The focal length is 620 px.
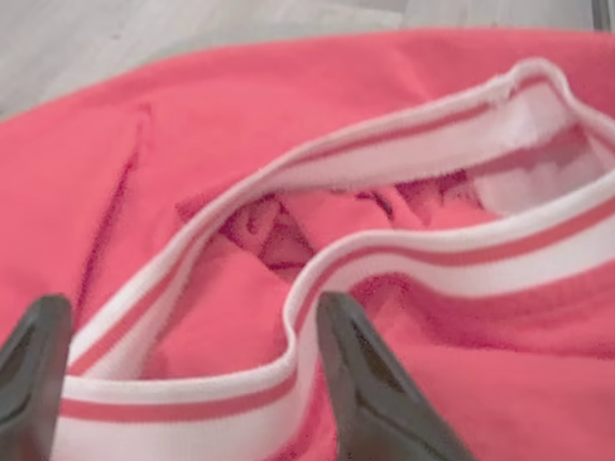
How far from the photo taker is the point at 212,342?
5.19 inches

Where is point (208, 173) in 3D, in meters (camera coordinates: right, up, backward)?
(-0.028, 0.016, -0.176)

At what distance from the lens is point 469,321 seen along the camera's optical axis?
0.134 m

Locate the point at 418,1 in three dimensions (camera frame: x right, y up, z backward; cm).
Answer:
(18.6, 39.5, -114.3)

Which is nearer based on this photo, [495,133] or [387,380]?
[387,380]

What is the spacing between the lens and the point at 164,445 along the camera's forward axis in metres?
0.114

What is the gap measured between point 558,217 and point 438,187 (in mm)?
41

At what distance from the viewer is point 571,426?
0.351 feet

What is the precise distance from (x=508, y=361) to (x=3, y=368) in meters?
0.091

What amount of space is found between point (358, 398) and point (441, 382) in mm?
43

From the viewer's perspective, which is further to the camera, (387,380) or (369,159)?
(369,159)

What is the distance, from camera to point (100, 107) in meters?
0.219

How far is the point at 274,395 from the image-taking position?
123 mm

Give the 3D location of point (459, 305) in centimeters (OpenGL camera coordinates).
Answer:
(3.1, -1.6, -13.5)

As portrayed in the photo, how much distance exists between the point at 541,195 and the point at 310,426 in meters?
0.086

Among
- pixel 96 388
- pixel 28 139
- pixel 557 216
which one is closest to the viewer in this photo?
pixel 96 388

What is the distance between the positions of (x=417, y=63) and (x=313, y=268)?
0.099 metres

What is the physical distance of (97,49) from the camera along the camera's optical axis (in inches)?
38.83

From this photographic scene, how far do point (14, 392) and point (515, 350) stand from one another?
9.3 cm

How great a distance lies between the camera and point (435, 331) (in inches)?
5.41

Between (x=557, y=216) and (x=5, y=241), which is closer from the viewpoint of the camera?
(x=557, y=216)

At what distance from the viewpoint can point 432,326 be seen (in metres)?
0.138

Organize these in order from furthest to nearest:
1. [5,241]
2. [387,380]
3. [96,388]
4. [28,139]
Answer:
[28,139] → [5,241] → [96,388] → [387,380]
